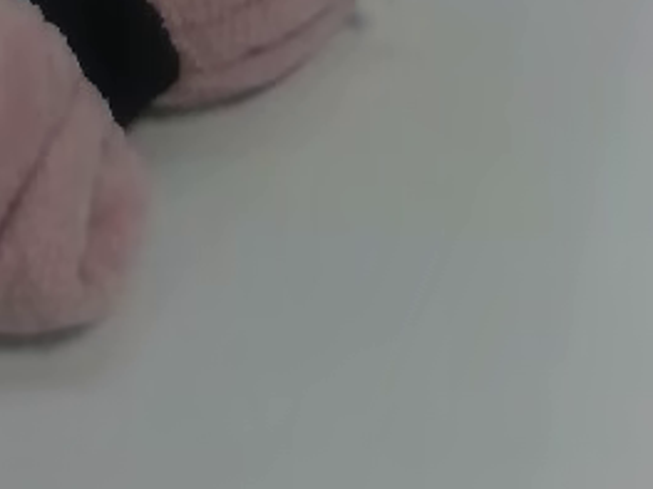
Guess how far the point seen at 43,58 is from the lens. Use centimeters. Tell me briefly. Answer: Its depth is about 39.6 cm.
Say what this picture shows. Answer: Soft pink fabric with a black part in between sits at the upper left of a plain, pale surface.
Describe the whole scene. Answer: A smooth, pale grey-white surface fills most of the view and is largely empty. At the upper left there is pink, fuzzy-looking fabric in two bulky parts, with something black between them. The image is rather blurry.
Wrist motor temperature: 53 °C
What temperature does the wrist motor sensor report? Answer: The wrist motor is reported at 53 °C.
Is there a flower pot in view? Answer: No, there isn't one.
how far away is the point at 403,45 from the camera in this shot
Use centimeters. Tell me briefly. Answer: It's roughly 48.4 cm from the lens.
Could you estimate how far the point at 448,465 is from the camera? Use centimeters. Tell me briefly. Answer: That's 40.2 cm.
